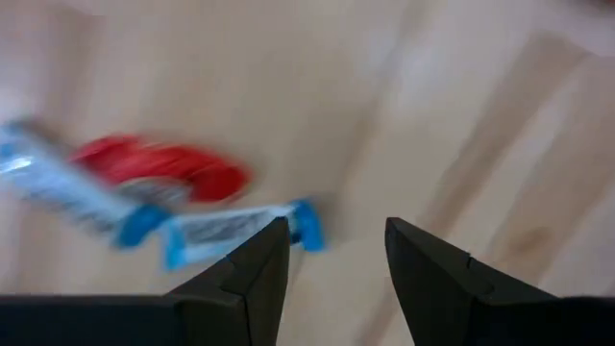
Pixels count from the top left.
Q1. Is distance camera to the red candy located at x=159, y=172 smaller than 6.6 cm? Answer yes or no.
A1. no

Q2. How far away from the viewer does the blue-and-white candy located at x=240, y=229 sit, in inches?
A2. 7 in

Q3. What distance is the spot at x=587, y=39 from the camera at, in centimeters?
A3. 15 cm

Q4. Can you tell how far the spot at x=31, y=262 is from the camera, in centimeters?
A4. 19 cm

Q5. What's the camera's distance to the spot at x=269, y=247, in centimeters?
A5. 8 cm

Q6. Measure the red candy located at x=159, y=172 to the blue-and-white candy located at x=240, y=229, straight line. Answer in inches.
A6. 2 in

